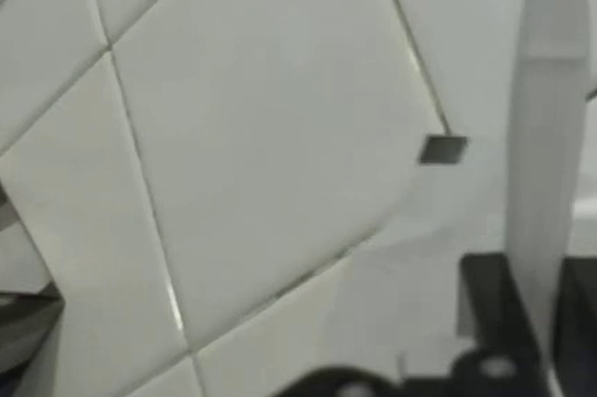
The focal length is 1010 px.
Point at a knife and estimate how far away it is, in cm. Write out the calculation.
Position in the image: (548, 106)
Edge pixels: (507, 127), (583, 134)
Size in pixels = sqrt((583 - 507)^2 + (134 - 127)^2) = 76 px
Physical size ≈ 1.2 cm
Distance = focal length * physical size / size in pixels = 1010 * 1.2 / 76 = 15.9 cm
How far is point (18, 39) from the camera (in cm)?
39.1
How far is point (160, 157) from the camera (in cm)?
32.9
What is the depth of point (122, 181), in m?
0.341
